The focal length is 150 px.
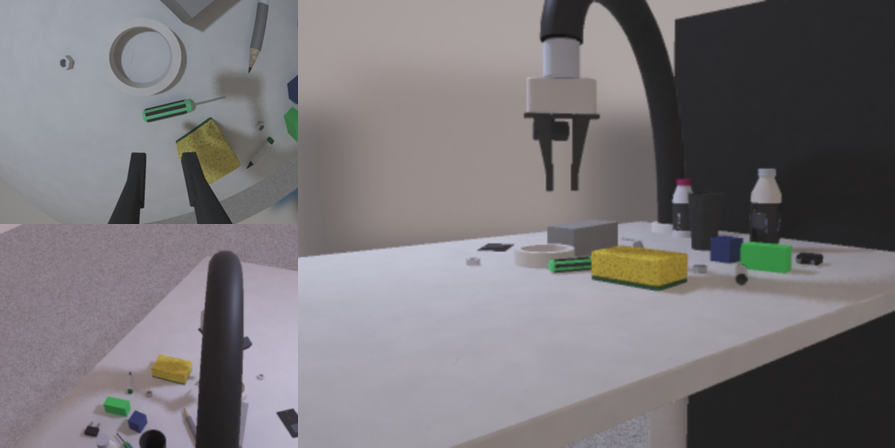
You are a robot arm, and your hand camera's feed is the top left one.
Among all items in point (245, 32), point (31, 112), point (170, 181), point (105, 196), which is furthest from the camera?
point (105, 196)

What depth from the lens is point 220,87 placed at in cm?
20.5

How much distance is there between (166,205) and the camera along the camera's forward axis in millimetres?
364

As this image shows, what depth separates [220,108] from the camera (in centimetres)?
22.1

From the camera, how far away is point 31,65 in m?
0.189

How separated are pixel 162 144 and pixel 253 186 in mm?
2581

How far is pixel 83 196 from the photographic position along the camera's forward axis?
35.9 cm

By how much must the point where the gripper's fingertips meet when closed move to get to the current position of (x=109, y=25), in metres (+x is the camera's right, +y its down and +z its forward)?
(-0.063, -0.148, 0.060)

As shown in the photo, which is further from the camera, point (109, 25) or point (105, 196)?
point (105, 196)

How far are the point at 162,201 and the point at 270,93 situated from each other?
36.4cm

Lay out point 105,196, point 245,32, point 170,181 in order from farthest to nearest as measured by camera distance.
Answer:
point 105,196, point 170,181, point 245,32

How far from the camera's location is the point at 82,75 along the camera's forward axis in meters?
0.201

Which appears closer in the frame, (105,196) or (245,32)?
(245,32)

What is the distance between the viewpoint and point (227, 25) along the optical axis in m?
0.162

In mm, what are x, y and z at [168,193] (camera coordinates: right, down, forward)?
(50, 206, 333)

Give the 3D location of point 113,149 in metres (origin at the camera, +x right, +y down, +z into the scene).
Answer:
(-0.066, 0.069, 0.264)

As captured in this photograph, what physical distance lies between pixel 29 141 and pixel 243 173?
536mm

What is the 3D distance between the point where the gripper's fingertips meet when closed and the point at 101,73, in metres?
0.150

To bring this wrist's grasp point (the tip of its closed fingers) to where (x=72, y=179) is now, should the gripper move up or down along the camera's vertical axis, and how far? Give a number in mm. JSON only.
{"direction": "down", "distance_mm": 141}

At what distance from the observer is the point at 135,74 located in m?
0.200

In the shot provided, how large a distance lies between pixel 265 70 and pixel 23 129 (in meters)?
0.498

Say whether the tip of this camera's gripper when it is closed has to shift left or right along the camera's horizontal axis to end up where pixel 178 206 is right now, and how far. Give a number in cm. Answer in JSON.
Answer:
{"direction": "right", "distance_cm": 7.6}

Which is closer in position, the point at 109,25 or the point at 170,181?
the point at 109,25

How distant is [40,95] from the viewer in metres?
0.216

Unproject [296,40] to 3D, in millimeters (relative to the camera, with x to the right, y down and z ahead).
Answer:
(270, -132, 152)

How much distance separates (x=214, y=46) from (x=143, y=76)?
0.109 meters

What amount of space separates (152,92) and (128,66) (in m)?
0.051
